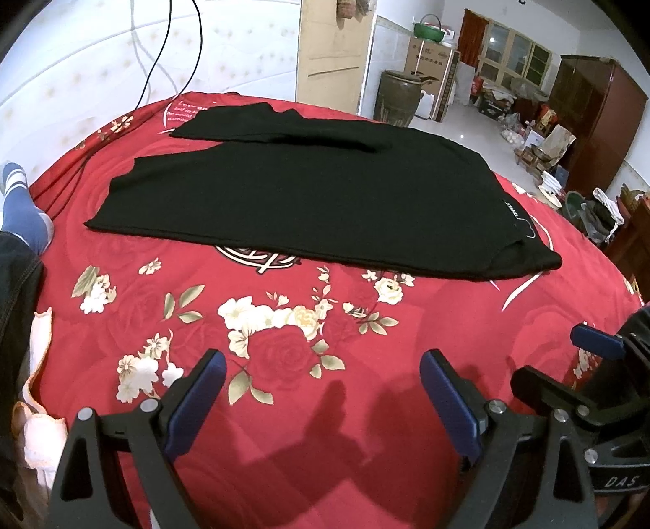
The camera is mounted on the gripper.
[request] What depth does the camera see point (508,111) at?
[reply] Its depth is about 290.6 centimeters.
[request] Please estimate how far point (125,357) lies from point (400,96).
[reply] About 202.6 centimeters, straight-line.
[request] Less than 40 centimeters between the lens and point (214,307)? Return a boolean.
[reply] True
